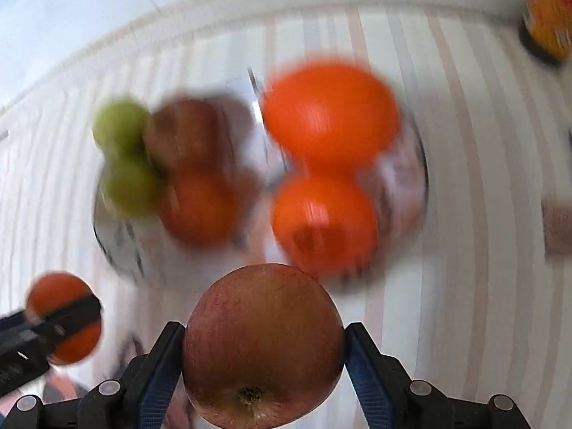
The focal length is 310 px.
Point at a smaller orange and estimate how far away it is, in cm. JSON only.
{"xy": [324, 220], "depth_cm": 14.9}
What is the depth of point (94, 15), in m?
0.224
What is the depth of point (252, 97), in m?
0.222
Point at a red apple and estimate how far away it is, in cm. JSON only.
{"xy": [264, 337], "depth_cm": 8.6}
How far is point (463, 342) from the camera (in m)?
0.168
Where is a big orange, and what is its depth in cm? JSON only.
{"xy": [329, 113], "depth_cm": 14.2}
